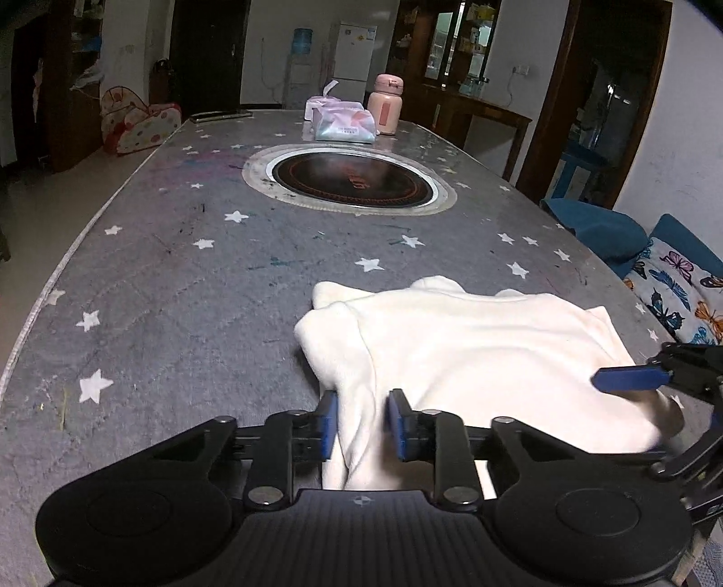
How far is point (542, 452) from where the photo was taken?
2.89 inches

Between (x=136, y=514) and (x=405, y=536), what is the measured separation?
0.164 feet

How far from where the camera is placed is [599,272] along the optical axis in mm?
385

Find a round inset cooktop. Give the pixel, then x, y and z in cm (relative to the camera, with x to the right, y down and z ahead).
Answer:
(348, 181), at (-2.1, -19.2, 44.6)

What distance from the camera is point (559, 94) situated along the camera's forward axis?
1.682 m

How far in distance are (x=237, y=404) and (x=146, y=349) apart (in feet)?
0.247

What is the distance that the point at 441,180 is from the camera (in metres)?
0.510

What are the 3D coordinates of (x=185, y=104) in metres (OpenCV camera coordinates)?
(-2.285, -2.719, 3.203)

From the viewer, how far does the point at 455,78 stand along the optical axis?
102.43 inches

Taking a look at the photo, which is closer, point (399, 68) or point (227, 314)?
point (227, 314)

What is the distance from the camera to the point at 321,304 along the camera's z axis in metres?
0.215

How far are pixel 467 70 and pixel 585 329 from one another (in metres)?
3.473

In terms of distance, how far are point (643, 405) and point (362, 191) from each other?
0.398 m

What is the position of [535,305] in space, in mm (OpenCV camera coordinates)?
(137, -9, 243)

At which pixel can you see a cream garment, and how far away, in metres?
[475, 348], 0.202 metres

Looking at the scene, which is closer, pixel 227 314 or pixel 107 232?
pixel 227 314

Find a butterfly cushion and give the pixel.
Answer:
[678, 289]

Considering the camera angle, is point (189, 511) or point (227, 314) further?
point (227, 314)

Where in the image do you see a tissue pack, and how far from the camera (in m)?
[344, 124], 0.574 m

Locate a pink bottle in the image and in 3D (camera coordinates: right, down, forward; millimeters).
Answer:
(387, 104), at (53, -487, 656)

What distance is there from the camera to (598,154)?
2463 mm

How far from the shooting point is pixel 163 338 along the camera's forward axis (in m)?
0.190
